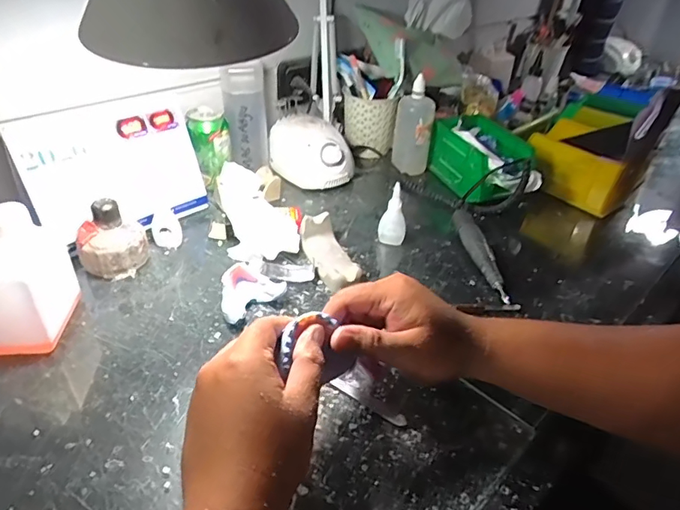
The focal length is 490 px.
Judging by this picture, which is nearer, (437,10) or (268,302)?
(268,302)

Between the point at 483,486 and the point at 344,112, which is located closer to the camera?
the point at 483,486

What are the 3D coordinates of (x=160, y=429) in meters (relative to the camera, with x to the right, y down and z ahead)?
(-0.154, 0.150, 0.424)

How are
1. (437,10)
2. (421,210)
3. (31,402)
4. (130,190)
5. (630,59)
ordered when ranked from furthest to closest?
(630,59), (437,10), (421,210), (130,190), (31,402)

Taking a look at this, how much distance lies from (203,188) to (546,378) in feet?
1.679

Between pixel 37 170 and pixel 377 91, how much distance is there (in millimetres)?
519

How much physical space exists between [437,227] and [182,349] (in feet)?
1.283

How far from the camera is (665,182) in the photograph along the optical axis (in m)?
0.844

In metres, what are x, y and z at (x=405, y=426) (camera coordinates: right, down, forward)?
(0.058, 0.151, 0.435)

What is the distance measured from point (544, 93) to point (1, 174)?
36.18 inches

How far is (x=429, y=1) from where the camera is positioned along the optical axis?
0.843 metres

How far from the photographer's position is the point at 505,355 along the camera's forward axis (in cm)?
42.0

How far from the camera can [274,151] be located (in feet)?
2.610

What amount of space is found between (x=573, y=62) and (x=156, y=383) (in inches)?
47.69

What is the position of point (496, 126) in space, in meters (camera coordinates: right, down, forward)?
(0.257, -0.212, 0.810)

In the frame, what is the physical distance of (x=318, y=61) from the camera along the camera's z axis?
2.697 feet

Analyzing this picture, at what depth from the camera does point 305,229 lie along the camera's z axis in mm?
641

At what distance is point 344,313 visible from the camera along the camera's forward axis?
1.377 feet

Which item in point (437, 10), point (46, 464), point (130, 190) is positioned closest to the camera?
point (46, 464)

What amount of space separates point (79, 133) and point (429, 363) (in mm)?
490

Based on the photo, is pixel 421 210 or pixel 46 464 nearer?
pixel 46 464

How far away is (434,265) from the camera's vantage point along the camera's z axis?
631 millimetres

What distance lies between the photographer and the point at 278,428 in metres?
0.311
